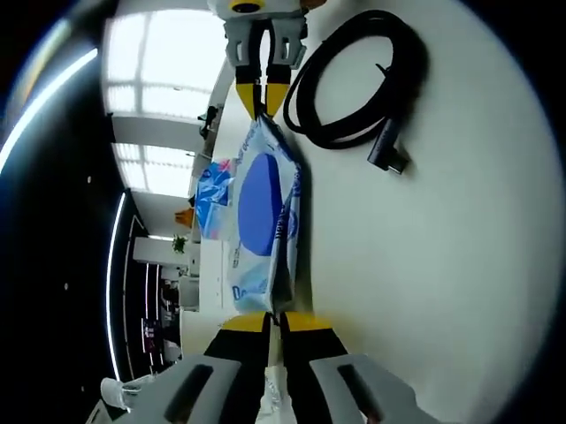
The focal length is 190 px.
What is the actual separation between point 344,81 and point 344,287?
14.7 centimetres

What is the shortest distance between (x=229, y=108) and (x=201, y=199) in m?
0.771

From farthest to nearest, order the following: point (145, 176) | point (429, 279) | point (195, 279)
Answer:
1. point (145, 176)
2. point (195, 279)
3. point (429, 279)

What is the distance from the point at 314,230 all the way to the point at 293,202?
0.085ft

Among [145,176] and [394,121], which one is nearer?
[394,121]

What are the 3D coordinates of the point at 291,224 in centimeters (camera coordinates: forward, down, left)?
(13.3, 0.1, -0.8)

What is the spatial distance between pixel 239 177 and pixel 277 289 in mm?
169

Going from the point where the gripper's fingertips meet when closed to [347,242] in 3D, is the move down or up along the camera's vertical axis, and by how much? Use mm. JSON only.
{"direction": "up", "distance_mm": 40}

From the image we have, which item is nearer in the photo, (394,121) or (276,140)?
(394,121)

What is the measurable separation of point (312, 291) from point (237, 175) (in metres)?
0.190

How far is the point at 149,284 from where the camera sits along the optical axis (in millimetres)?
3734

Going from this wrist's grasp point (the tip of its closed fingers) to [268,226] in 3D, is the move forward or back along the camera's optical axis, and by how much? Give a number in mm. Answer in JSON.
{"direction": "forward", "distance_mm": 34}

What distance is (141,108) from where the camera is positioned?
5.845ft

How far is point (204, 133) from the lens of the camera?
2150 mm

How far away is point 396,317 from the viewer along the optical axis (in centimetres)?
6.6

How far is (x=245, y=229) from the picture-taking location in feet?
0.639

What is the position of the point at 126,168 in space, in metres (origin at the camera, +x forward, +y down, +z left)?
(2.775, -1.141, 3.160)

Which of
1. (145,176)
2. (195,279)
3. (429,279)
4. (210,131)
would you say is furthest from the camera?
(145,176)

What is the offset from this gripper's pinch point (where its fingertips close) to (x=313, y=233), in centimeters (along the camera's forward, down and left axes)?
(0.6, -4.3, -2.6)

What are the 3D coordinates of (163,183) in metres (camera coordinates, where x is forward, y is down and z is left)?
(3.452, -0.877, 2.549)

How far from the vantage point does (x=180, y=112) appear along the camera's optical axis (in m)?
2.074

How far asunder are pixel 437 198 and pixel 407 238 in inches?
0.90

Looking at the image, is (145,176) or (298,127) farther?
(145,176)

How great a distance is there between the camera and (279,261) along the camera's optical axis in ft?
0.430

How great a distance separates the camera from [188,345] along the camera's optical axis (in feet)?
0.357

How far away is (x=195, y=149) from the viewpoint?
9.030 ft

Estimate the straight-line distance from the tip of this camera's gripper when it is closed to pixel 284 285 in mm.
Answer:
9
